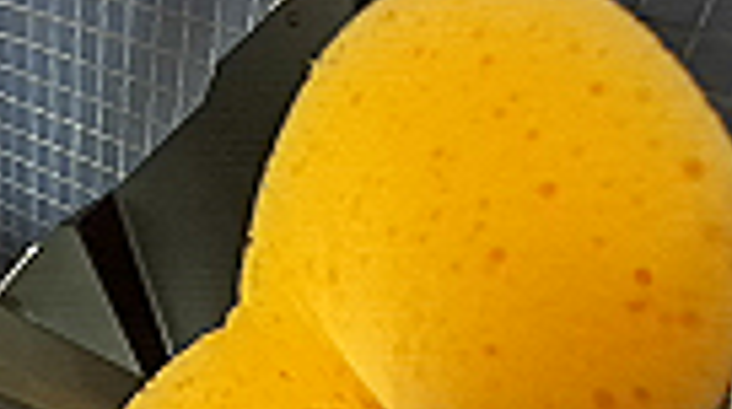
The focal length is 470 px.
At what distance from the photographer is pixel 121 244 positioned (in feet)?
1.407

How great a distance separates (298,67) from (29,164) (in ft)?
2.634

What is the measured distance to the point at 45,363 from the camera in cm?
23.0

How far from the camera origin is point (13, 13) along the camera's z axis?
30.83 inches

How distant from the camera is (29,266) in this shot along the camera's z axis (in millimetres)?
452

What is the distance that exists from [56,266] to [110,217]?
0.215 ft

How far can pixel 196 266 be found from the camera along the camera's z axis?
0.392m

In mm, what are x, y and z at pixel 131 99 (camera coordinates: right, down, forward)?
(-352, -157, 715)

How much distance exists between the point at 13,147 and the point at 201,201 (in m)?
0.708

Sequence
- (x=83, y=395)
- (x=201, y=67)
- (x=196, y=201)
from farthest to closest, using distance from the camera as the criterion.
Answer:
1. (x=201, y=67)
2. (x=196, y=201)
3. (x=83, y=395)

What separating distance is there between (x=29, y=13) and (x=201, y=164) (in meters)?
0.622

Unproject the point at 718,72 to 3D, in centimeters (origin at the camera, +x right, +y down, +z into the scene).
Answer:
(31.9, -11.9, 42.4)

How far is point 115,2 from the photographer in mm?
685

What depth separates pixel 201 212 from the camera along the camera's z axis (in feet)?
1.264

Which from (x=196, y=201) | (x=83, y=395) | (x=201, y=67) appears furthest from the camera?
(x=201, y=67)

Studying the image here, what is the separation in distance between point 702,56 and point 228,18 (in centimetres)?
52.3

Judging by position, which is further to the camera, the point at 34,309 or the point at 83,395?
the point at 34,309

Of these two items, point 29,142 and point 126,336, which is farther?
point 29,142

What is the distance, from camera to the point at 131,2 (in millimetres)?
672

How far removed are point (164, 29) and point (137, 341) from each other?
0.450 m

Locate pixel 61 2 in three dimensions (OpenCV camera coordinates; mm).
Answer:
(-464, -308, 731)

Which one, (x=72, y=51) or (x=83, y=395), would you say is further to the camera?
(x=72, y=51)

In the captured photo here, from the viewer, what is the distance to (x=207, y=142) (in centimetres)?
38.1
